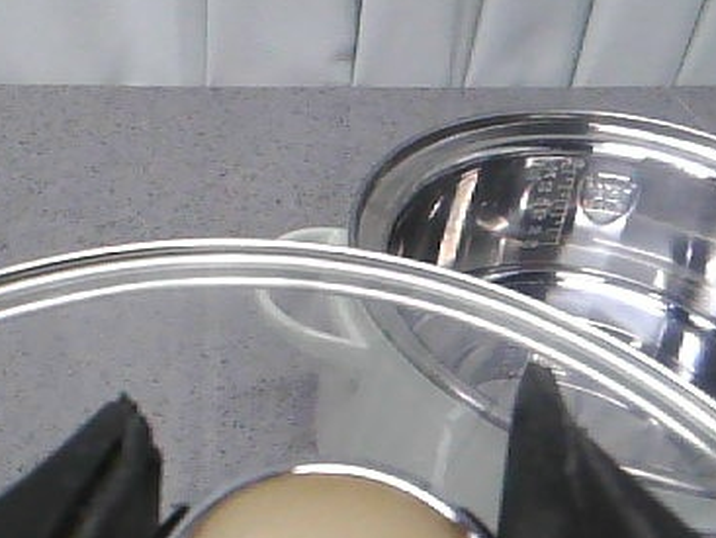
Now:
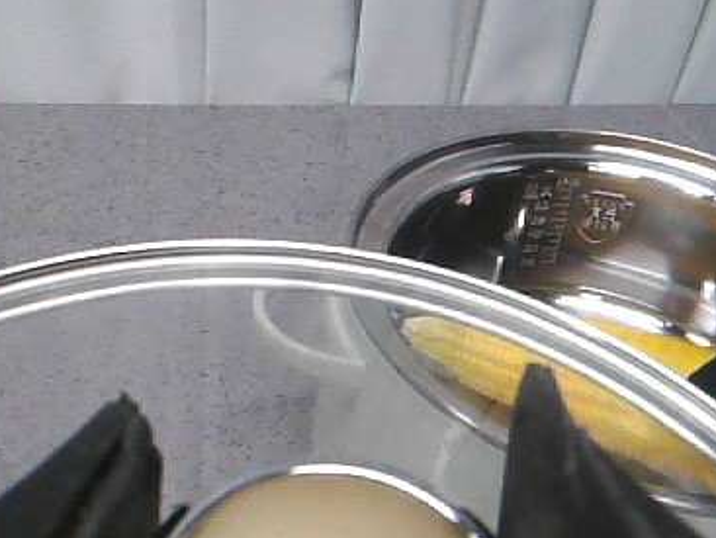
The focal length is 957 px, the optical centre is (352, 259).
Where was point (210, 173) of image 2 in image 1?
[211, 155]
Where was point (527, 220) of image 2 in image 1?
[530, 201]
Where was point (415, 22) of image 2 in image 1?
[418, 4]
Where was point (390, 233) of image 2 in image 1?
[393, 214]
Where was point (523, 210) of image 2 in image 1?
[526, 191]
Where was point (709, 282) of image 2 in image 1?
[712, 264]
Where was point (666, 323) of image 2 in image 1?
[669, 305]
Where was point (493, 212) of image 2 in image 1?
[497, 193]
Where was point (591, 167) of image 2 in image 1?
[595, 148]
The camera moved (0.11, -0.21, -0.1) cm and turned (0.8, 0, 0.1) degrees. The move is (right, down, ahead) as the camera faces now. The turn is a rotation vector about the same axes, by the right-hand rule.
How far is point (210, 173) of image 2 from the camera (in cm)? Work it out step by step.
Same point in image 1: (211, 155)
Lens distortion: small
Without the rotation = (211, 155) rotated by (-0.8, 0, -0.1) degrees = (211, 169)
Disparity in y = 169 − 173 = -4 px, too small to triangulate
Estimated depth ≈ 67.5 cm
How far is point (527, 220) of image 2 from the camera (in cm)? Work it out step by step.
Same point in image 1: (530, 201)
Lens distortion: small
Without the rotation = (530, 201) rotated by (-0.8, 0, -0.1) degrees = (530, 214)
Disparity in y = 214 − 220 = -6 px, too small to triangulate
Estimated depth ≈ 48.3 cm
